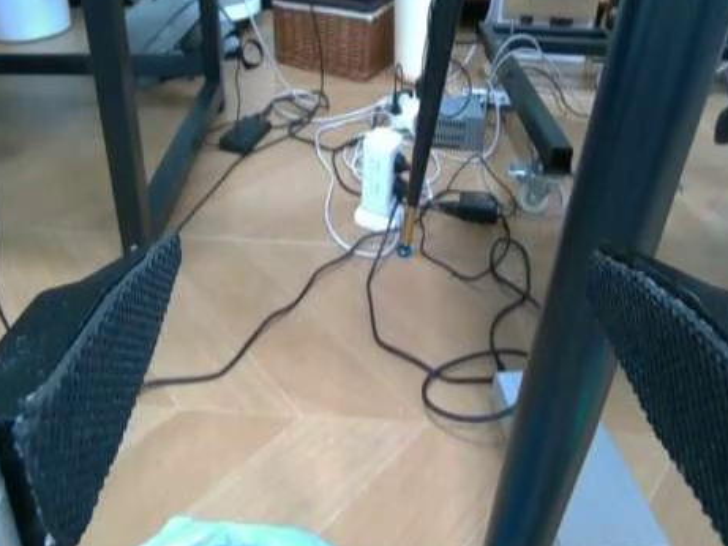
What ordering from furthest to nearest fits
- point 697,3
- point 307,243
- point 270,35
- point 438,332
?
point 270,35, point 307,243, point 438,332, point 697,3

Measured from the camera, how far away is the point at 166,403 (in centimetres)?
81.9

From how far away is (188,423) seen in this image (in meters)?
0.793

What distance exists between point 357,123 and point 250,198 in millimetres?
467

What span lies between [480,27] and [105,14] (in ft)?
4.607

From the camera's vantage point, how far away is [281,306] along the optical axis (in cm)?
98.7

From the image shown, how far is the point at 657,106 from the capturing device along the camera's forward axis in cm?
23.7

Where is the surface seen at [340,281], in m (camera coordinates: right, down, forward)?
(-0.047, 0.013, 1.052)

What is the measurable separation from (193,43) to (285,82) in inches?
13.53

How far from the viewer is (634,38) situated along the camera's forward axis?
0.237 metres

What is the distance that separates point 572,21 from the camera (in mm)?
2029

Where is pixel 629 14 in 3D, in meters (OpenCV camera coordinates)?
(0.123, -0.090, 0.239)

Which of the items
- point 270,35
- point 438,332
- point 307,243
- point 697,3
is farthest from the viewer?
point 270,35

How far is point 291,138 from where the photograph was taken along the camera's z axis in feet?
4.901

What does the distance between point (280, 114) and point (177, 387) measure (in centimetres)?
92.9

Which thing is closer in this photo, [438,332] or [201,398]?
[201,398]

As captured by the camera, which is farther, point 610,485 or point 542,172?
point 542,172

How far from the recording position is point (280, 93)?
68.54 inches

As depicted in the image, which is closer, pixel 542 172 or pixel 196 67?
pixel 542 172

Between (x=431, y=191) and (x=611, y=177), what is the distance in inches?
42.05

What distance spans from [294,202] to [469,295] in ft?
1.532

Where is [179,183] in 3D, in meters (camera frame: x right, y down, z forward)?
(-0.437, -0.159, 1.194)

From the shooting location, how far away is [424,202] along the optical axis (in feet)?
4.175
